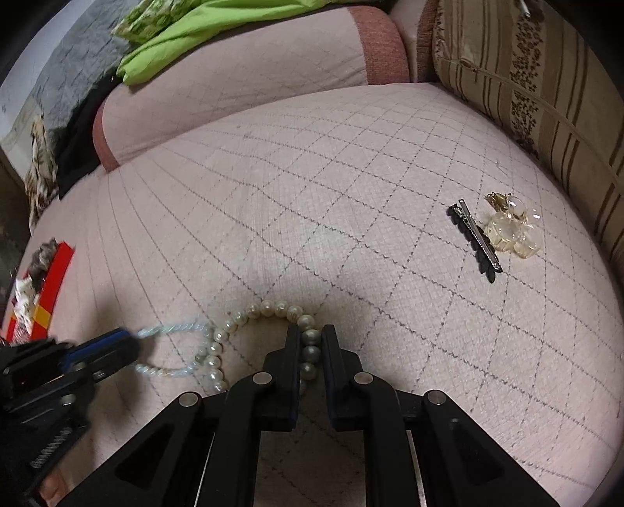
For point [248, 249] and point [372, 433], which is farther from the camera?
point [248, 249]
Quick one: point [280, 89] nearer the lens than point [256, 158]? Return a boolean.
false
Point [444, 401] is less than 9 centimeters from camera, true? Return a boolean.
true
How far off is point [323, 418] from whoever took this picture?
10.4 centimeters
From the camera, how far is point [427, 332]?
11.7 centimeters
